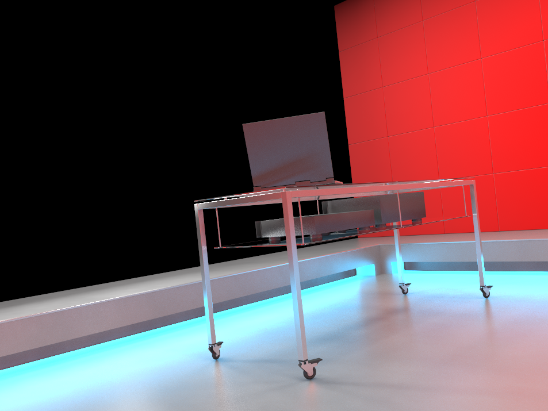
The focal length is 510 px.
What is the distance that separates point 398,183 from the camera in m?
2.51

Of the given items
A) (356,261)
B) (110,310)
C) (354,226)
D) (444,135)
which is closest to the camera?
(354,226)

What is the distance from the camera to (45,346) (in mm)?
2546

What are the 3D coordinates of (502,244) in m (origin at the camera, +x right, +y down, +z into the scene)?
(1.61, 0.27, 3.58)

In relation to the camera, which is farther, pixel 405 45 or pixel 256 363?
pixel 405 45

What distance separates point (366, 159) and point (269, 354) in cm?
346

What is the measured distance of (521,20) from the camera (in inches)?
164

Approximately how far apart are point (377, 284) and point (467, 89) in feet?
6.60

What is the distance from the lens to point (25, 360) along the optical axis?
8.12ft

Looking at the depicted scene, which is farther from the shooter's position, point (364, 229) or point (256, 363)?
point (364, 229)

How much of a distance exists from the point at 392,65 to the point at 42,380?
4161 millimetres

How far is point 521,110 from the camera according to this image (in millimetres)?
4192

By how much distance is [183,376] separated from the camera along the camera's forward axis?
1995 mm

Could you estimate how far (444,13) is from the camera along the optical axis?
4610mm

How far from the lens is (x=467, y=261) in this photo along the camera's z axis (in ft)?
13.0

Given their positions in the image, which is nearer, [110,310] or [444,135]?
[110,310]

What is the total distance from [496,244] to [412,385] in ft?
7.52

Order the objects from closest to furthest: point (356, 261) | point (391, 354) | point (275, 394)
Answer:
1. point (275, 394)
2. point (391, 354)
3. point (356, 261)

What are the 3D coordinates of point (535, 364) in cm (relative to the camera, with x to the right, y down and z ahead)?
(89, 54, 172)

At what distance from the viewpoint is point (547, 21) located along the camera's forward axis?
4.02m

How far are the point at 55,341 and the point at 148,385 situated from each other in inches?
28.4

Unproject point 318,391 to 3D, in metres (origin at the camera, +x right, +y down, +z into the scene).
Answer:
(0.15, 0.62, 1.68)

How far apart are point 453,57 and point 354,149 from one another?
1342mm
